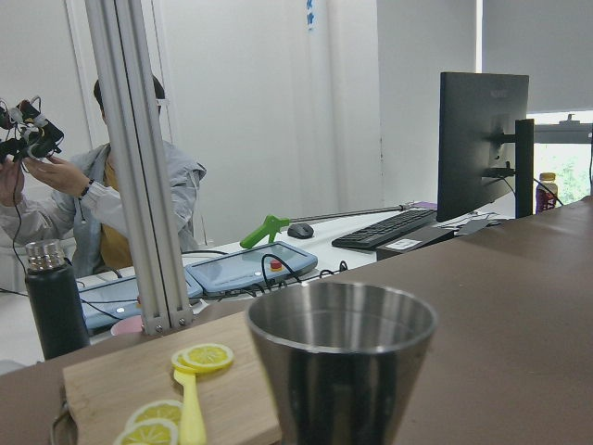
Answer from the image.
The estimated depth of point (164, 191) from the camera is 58 cm.
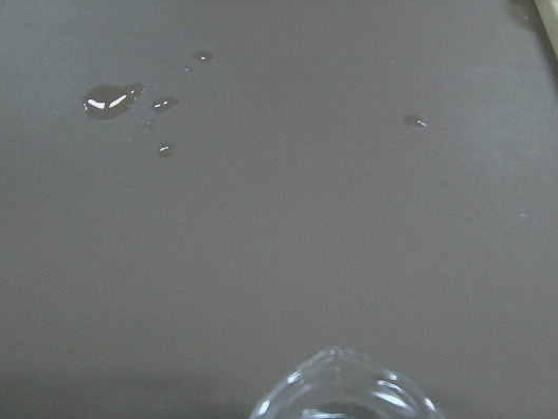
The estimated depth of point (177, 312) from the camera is 23 cm.
